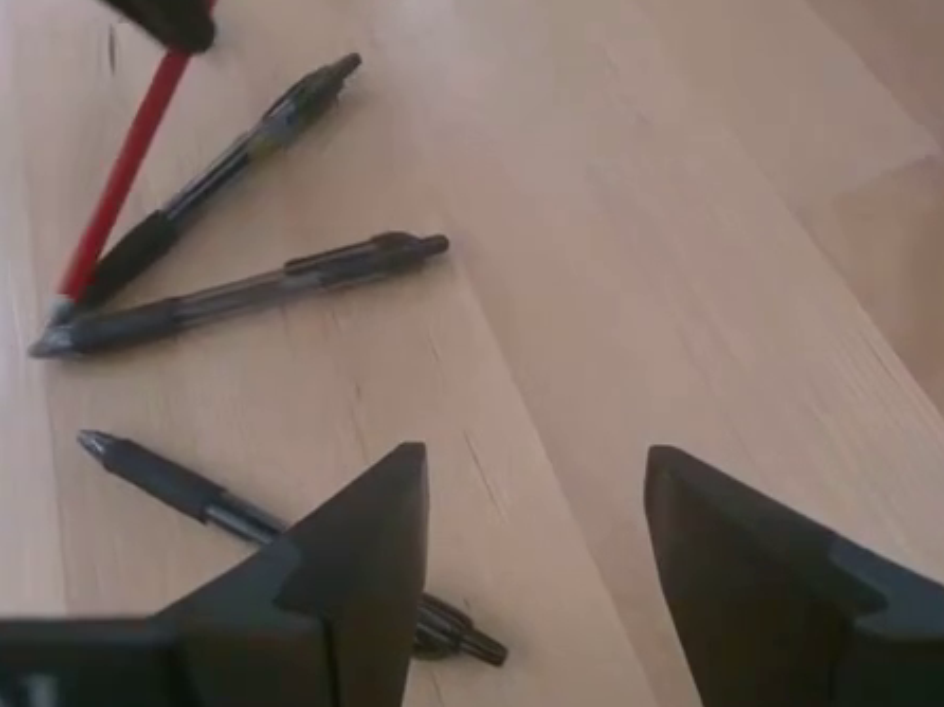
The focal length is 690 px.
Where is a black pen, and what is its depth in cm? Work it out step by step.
Pixel: (307, 98)
Endpoints: (60, 320), (359, 55)
Apparent span = √((359 − 60)² + (320 − 55)²) = 400 px
True span ≈ 13.8 cm
Depth = focal length × true span / apparent span = 690 × 13.8 / 400 = 23.8 cm
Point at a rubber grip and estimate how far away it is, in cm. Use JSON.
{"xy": [134, 464], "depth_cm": 19.5}
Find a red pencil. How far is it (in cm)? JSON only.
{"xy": [172, 66], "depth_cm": 22.6}
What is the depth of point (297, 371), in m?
0.205
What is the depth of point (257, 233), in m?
0.230
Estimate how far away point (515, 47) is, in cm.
24.2
